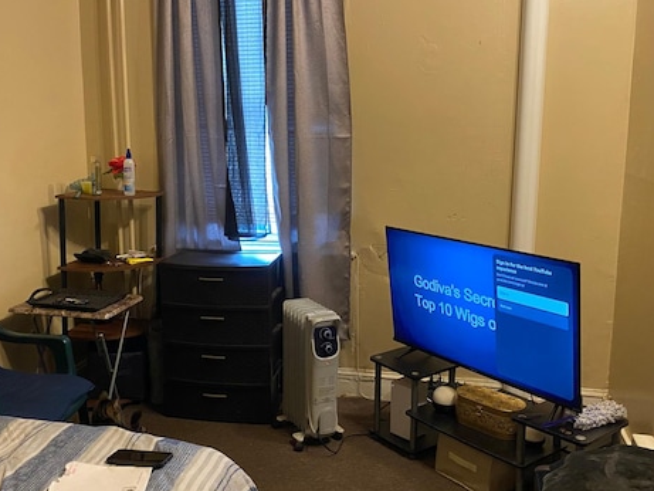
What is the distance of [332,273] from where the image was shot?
371 cm

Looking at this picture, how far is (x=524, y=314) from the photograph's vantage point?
9.18 ft

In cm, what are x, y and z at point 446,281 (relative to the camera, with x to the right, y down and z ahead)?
(50, 15, 308)

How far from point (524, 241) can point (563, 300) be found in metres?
0.91

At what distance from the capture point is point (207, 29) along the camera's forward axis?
3.64 metres

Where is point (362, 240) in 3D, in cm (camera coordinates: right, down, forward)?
(18, -3, 376)

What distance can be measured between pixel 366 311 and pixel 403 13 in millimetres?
1513

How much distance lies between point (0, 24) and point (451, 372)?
2.58m

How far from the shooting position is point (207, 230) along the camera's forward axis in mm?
3824

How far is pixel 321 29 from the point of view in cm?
351

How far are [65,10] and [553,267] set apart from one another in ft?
8.98

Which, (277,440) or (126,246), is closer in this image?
(277,440)

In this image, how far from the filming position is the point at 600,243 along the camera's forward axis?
350 cm

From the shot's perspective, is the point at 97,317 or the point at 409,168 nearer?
the point at 97,317

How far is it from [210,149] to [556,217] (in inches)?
69.4

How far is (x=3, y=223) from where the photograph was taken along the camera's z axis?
326 cm

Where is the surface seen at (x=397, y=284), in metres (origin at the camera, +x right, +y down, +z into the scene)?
(0.32, 0.18, 3.33)

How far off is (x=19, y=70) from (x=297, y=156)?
54.5 inches

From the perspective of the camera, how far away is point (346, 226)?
3.68m

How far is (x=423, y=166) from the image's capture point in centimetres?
363
